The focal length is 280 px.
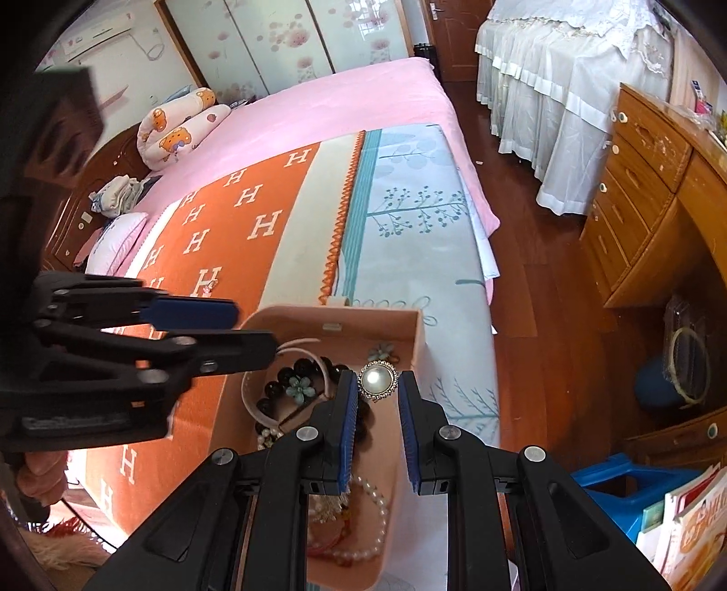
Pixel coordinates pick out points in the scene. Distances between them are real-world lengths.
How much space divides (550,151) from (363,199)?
3.713 feet

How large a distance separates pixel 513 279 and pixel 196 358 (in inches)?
42.45

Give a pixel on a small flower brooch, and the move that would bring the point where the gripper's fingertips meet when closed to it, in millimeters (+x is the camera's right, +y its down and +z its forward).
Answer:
[382, 353], offset (4, -7, 77)

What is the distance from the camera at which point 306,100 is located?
1.11 metres

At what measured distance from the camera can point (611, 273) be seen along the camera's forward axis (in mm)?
739

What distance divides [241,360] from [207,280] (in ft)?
0.88

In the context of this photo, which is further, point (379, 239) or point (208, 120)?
point (208, 120)

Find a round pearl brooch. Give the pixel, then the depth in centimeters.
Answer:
(377, 381), 12.3 centimeters

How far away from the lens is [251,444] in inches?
7.52

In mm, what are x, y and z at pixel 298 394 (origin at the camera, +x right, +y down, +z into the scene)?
(-57, 61, 196)

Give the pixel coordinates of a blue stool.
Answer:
(632,491)

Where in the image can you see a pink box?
(414,328)

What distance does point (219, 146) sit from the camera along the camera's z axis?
3.672ft

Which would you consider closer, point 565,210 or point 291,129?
point 291,129

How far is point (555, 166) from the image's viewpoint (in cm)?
83.5

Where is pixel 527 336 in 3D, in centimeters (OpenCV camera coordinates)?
(52.5, 8.1, 85.9)

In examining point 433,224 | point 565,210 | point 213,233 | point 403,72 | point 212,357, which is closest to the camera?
point 212,357

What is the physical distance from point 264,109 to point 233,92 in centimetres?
151.0

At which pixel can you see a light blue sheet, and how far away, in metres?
(409, 218), 0.282 metres

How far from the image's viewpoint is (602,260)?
79.3cm

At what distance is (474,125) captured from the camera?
161.6cm

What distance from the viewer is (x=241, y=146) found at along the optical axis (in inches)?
37.76
